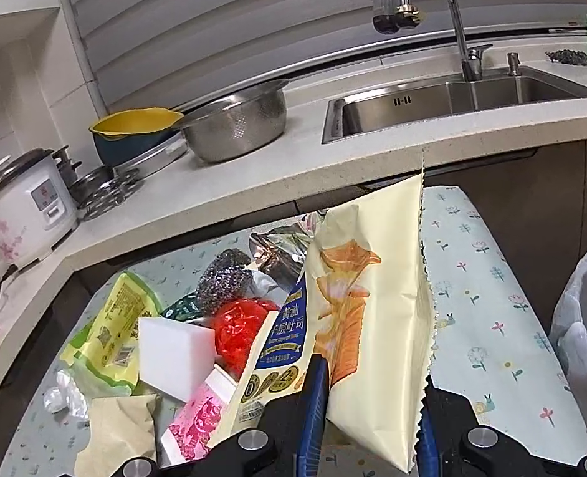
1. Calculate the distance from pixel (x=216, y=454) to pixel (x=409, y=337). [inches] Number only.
2.2
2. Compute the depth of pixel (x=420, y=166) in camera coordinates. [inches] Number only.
21.9
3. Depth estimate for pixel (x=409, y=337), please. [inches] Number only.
3.6
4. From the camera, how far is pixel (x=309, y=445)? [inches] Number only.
3.1
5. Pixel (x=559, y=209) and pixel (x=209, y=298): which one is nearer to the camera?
pixel (x=209, y=298)
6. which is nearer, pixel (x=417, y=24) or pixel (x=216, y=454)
pixel (x=216, y=454)
